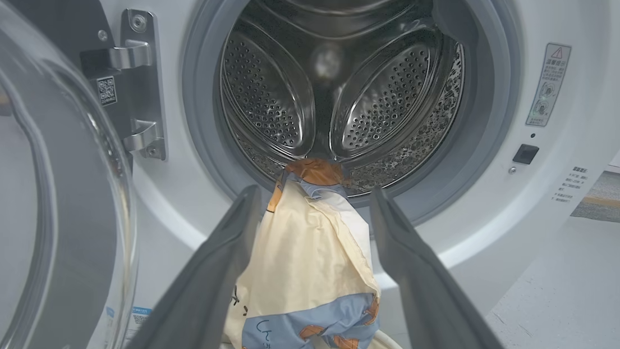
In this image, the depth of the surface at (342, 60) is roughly 56.7 cm.
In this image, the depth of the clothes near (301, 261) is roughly 33.8 cm.
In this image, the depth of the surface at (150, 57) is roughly 23.9 cm.
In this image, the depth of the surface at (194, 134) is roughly 28.3 cm.
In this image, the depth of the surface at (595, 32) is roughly 21.5 cm.
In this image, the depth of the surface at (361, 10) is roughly 48.9 cm.
